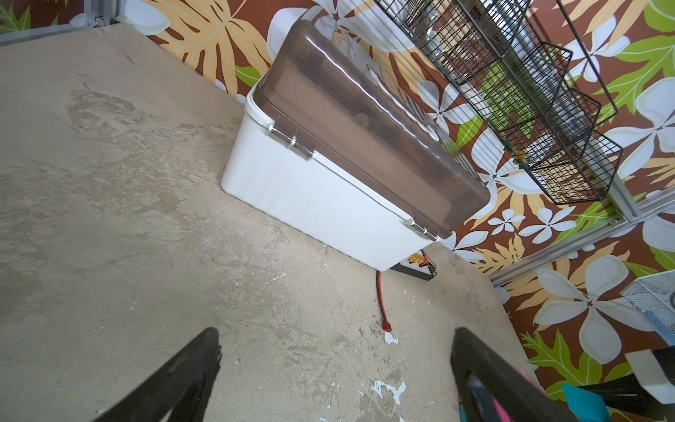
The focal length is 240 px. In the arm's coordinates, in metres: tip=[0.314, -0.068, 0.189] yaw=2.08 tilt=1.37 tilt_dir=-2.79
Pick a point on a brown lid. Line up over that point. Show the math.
Brown lid: at (327, 93)
Where the gripper would land: (196, 421)
Offset right in the image ~ -0.019 m (as if seen from straight overhead; perspective puts the point's pixel right of the landing spot)
Offset up in the image ~ 0.212 m
Image right, in the arm's axes = (cos(yaw), sin(yaw)) = (cos(2.08), sin(2.08)) = (-0.487, 0.873)
Image up, in the arm's axes = (-sin(yaw), cos(yaw)) = (-0.873, -0.487)
Move = offset right * image right + offset up * image up = -0.019 * (-0.487, 0.873) + 0.212 * (-0.873, -0.487) = (-0.176, -0.120) m
Target = tip + move = (0.314, -0.068) + (-0.176, -0.120) = (0.138, -0.188) m
Distance to move = sqrt((-0.176)**2 + (-0.120)**2) = 0.213 m
Lined up before the move (within 0.02 m)? 0.213 >= 0.02, so no
